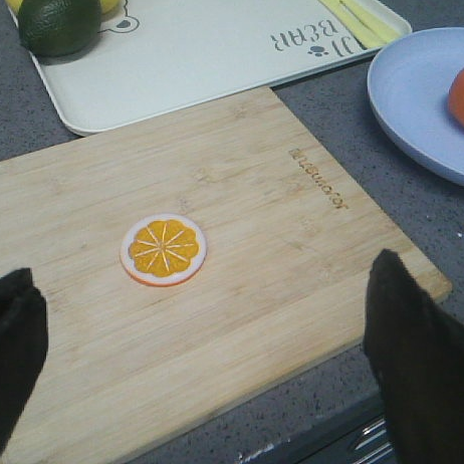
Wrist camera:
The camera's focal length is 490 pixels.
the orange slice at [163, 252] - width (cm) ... 5.6
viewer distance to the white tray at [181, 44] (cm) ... 51.8
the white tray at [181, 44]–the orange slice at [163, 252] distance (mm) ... 276
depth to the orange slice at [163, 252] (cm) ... 32.6
